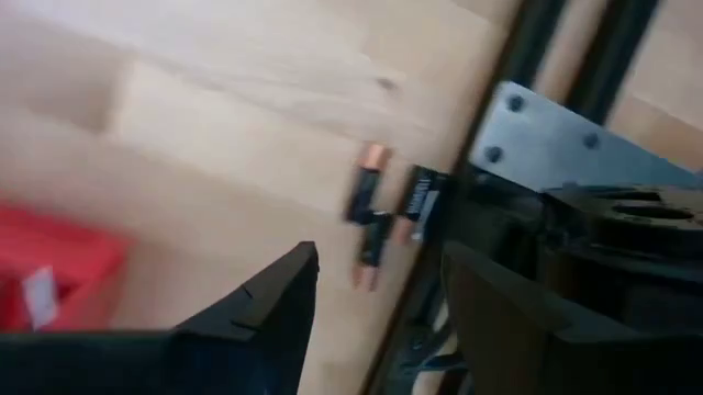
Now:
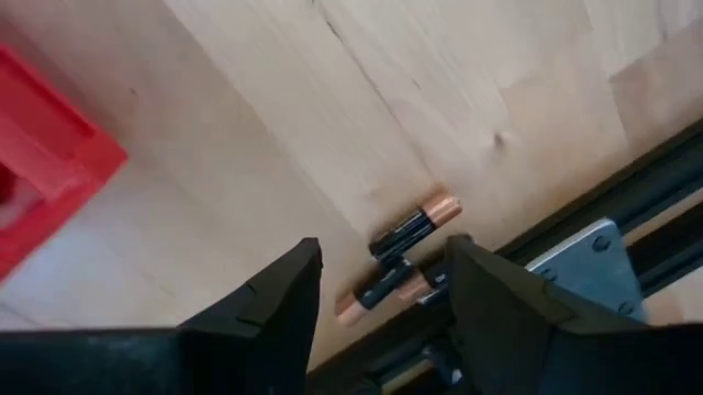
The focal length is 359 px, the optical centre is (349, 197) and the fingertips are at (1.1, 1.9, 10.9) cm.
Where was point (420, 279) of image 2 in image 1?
[400, 221]
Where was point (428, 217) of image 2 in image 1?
[370, 168]
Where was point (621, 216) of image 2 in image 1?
[515, 74]
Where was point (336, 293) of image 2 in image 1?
[347, 268]
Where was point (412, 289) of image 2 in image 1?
[398, 231]
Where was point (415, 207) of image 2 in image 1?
[360, 168]
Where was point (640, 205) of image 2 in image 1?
[523, 56]
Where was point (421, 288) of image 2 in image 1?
[404, 226]
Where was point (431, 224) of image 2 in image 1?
[374, 171]
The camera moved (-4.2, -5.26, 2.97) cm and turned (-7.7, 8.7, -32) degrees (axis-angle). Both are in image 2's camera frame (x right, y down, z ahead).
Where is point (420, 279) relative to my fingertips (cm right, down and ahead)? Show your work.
In image 1: (400, 221)
Lens distortion: small
With the camera's turn undone = (400, 221) rotated by (7.7, -8.7, 32) degrees = (341, 183)
Shift in y = 183 - 279 = -96 px
Pixels from centre = 183 - 197 = -14 px
Depth = (focal length * move down - pixels from centre * move ahead) / shift = (359 * (-5.26) - (-14) * 2.97) / (-96) = (-1888.34 - (-41.58)) / (-96) = -1846.76 / (-96) = 19.2 cm
Right of the camera = (x - centre x) * depth / focal length = (420 - 349) * 19.2 / 359 = 3.8 cm
Down from the camera = (y - centre y) * depth / focal length = (279 - 197) * 19.2 / 359 = 4.4 cm
Offset = (right, down, depth) - fingertips = (3.8, 4.4, 19.2) - (1.1, 1.9, 10.9) = (2.7, 2.5, 8.3) cm
Would the fingertips close on that exact spot? no
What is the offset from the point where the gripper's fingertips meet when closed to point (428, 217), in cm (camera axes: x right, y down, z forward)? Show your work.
In image 1: (370, 168)
Lens distortion: small
With the camera's turn undone = (370, 168) rotated by (7.7, -8.7, 32) degrees = (344, 122)
Shift in y = 122 - 217 = -95 px
Pixels from centre = 122 - 197 = -75 px
Depth = (focal length * move down - pixels from centre * move ahead) / shift = (359 * (-5.26) - (-75) * 2.97) / (-95) = (-1888.34 - (-222.75)) / (-95) = -1665.59 / (-95) = 17.5 cm
Right of the camera = (x - centre x) * depth / focal length = (428 - 349) * 17.5 / 359 = 3.9 cm
Down from the camera = (y - centre y) * depth / focal length = (217 - 197) * 17.5 / 359 = 1.0 cm
Offset = (right, down, depth) - fingertips = (3.9, 1.0, 17.5) - (1.1, 1.9, 10.9) = (2.8, -0.9, 6.6) cm
Would the fingertips close on that exact spot? no
